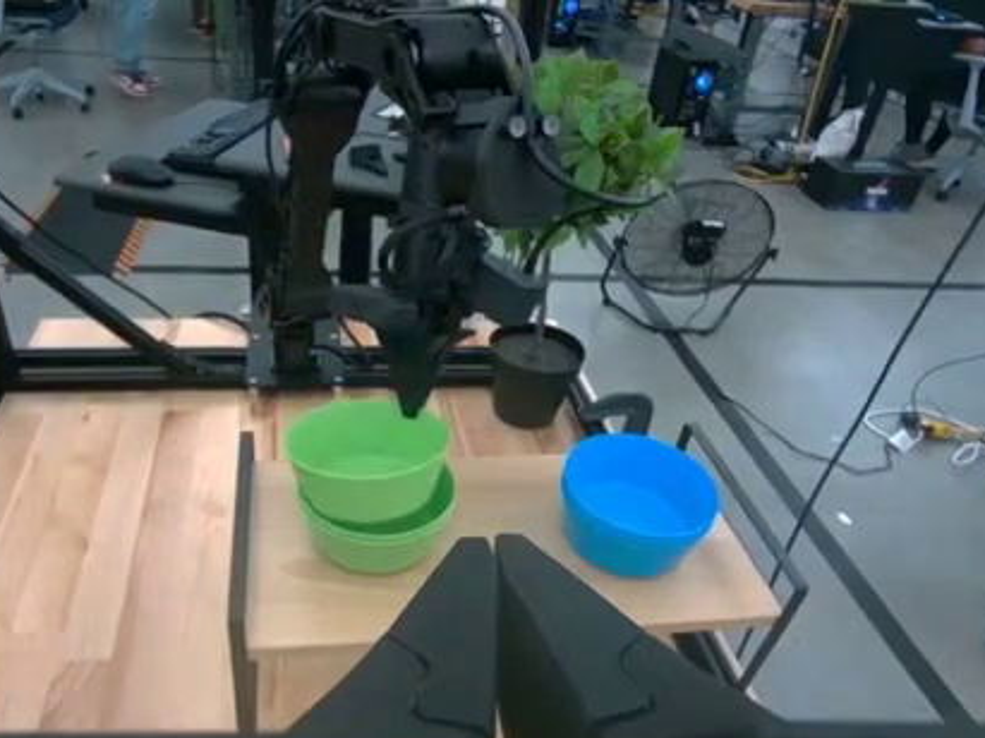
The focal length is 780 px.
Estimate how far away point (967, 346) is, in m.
3.02
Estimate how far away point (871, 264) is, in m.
3.56
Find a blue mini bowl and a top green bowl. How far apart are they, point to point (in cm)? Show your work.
Blue mini bowl: pixel (643, 494), depth ≈ 62.8 cm
Top green bowl: pixel (365, 454), depth ≈ 62.4 cm
Offset across the image ≈ 22.7 cm
Depth offset = 62.8 - 62.4 = 0.4 cm
Straight-line distance = √(offset across the image² + depth offset²) = √(22.7² + 0.4²) = 22.7 cm
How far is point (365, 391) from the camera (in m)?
1.01
